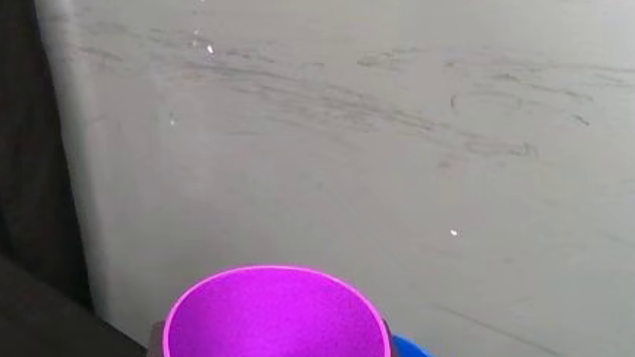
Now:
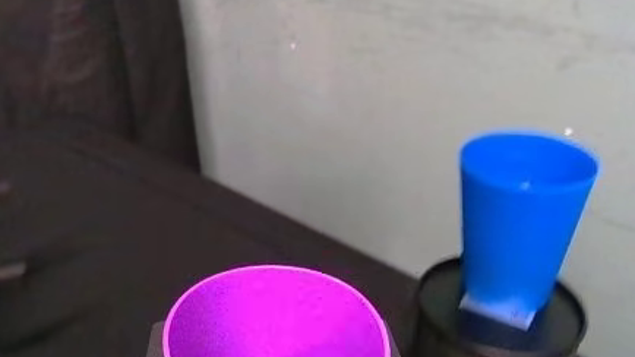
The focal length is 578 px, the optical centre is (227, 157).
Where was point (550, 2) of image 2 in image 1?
[428, 95]
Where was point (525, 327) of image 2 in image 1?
out of view
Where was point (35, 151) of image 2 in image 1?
out of view
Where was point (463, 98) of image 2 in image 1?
[345, 191]
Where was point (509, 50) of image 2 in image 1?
[390, 143]
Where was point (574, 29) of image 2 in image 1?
[453, 127]
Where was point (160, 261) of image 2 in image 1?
out of view
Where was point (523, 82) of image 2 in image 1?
[405, 178]
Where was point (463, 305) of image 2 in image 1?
out of view
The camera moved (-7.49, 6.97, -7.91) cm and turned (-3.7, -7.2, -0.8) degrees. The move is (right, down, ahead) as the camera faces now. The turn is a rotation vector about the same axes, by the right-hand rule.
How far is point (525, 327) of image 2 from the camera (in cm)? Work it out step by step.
Match in image 1: out of view, so can't triangulate
Depth by eye ≈ 29.3 cm
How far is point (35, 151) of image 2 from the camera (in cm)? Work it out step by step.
Match in image 1: out of view, so can't triangulate
Depth by eye ≈ 77.6 cm
